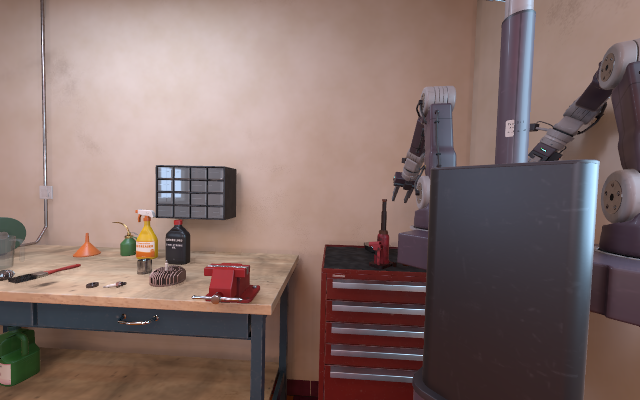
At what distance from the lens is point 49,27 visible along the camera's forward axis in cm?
149.8

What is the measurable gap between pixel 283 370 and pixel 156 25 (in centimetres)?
223.8

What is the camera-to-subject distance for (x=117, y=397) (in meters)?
1.171

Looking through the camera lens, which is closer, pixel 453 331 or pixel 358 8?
pixel 453 331

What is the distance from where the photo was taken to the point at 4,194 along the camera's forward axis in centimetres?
155.5

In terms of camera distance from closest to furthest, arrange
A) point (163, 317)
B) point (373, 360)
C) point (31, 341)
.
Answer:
point (163, 317) < point (373, 360) < point (31, 341)

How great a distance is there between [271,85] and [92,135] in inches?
47.11

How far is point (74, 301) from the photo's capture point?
2.787ft

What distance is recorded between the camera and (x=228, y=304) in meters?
0.819

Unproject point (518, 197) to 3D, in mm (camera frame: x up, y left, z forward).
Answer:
(4, -312, 371)

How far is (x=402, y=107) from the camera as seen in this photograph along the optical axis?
1.399 m

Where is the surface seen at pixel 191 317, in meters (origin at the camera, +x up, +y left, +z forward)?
(-0.442, 0.483, 0.887)

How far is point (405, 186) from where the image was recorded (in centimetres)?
102.6

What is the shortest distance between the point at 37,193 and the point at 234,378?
5.690 ft

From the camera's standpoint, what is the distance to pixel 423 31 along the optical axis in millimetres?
1378

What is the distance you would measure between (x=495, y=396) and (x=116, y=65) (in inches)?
88.43

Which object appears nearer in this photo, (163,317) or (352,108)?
(163,317)

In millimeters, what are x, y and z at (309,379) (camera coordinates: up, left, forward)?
(-1133, 66, 1488)

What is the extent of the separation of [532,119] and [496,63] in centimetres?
42.1

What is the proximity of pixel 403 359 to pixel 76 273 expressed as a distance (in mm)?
1464

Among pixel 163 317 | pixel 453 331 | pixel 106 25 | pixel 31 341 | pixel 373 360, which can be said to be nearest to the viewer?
pixel 453 331

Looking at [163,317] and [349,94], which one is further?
[349,94]

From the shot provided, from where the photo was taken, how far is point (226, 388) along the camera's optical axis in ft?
4.069
